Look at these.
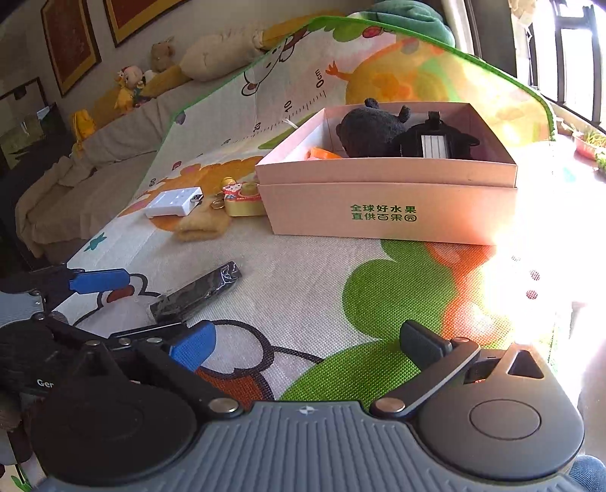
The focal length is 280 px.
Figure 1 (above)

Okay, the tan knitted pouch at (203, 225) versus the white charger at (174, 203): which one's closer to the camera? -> The tan knitted pouch.
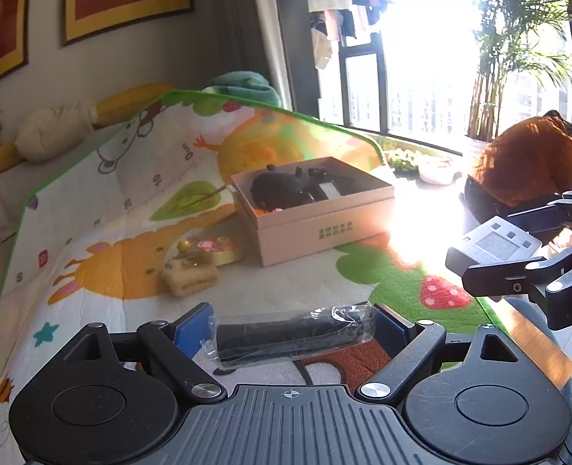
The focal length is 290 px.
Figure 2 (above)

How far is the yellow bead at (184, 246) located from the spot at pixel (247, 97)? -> About 541 millimeters.
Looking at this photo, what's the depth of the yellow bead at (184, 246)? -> About 377 millimeters.
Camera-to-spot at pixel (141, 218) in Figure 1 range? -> About 364 millimeters.
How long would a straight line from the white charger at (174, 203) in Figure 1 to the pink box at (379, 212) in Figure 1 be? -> About 266 millimeters.
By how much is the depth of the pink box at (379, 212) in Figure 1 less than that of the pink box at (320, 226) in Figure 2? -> 154 millimeters.
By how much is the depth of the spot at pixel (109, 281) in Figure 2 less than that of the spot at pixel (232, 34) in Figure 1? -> 558 millimeters.
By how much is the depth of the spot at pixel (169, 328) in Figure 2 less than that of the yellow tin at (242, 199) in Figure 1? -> 167 millimeters.
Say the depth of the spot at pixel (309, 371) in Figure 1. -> About 149 millimeters.
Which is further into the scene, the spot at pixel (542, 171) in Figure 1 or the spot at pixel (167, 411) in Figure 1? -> The spot at pixel (542, 171) in Figure 1.
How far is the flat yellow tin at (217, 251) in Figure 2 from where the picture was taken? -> About 348 millimeters.
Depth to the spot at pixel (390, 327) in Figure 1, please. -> About 159 millimeters.
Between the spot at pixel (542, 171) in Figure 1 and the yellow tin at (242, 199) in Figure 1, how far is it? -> About 334 millimeters.
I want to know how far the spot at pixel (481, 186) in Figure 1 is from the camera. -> About 158 millimeters.
